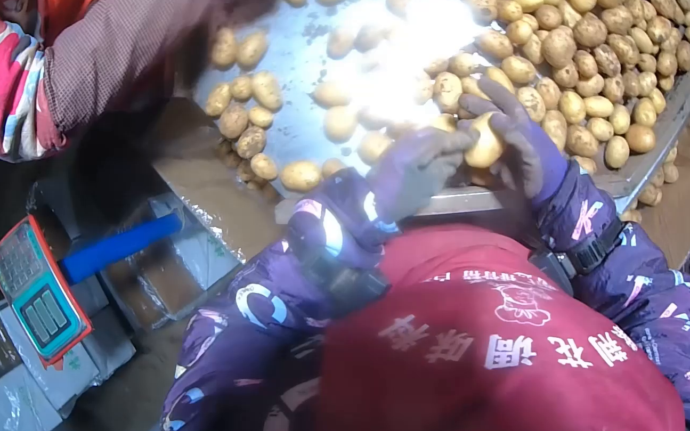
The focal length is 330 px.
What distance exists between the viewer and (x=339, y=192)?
0.336m

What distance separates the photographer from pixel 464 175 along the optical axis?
0.406 meters

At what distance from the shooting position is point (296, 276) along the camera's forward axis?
30.8 cm

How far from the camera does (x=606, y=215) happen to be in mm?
258

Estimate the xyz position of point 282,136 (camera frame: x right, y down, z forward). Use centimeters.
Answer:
(-9.2, -11.7, 47.0)

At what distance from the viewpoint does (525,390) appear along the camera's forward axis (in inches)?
4.62

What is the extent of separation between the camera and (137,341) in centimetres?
112.5

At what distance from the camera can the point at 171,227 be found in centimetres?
83.5

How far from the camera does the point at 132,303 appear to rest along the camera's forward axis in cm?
110.4

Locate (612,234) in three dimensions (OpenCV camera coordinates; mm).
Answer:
(275, 26, 255)

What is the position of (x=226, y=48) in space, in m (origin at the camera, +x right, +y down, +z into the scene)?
(-0.176, -0.239, 0.409)

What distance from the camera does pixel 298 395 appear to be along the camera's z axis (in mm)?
161
